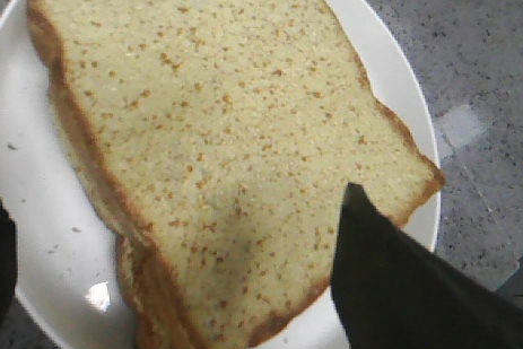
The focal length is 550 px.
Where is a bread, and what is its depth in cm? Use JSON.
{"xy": [218, 108], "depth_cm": 18.0}
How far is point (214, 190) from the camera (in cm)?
17.3
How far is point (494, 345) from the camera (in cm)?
6.9
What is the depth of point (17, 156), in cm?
18.7
